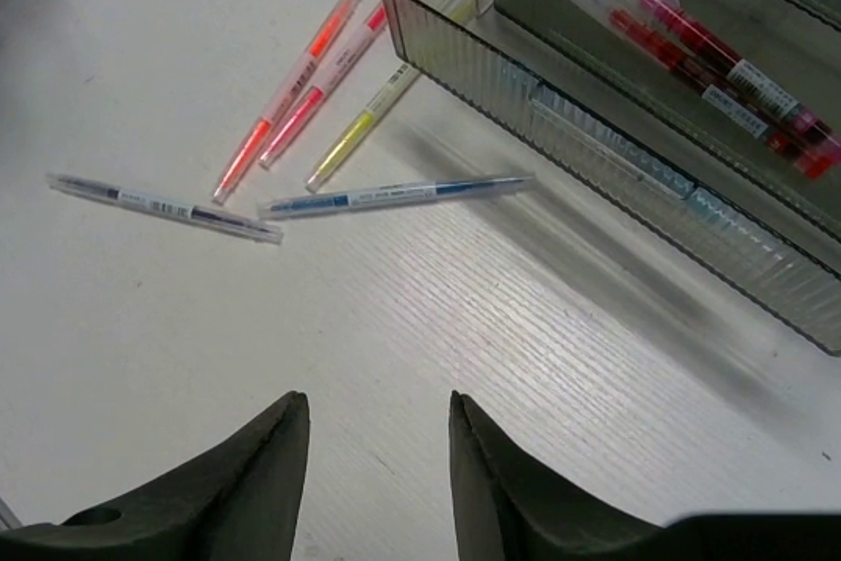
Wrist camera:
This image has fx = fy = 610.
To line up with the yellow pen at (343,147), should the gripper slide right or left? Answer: left
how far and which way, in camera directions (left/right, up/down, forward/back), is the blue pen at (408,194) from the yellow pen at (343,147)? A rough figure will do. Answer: right by 0.04 meters / down by 0.03 meters / back by 0.01 meters
